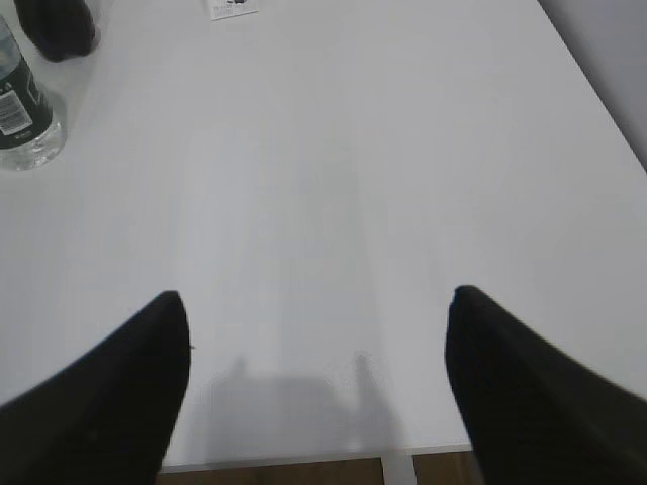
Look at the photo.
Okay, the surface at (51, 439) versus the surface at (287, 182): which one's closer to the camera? surface at (51, 439)
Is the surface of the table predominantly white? Yes, the tabletop is predominantly white.
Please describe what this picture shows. The picture shows a mostly empty white tabletop viewed from above, with two dark gripper fingers in the foreground and a clear labelled container and a dark object near the upper left corner.
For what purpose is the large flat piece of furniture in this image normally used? It is normally used as a surface on which to place objects or perform work.
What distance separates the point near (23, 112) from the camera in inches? 13.1
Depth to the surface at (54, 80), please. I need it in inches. 16.9
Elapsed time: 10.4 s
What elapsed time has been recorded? 10.4 seconds
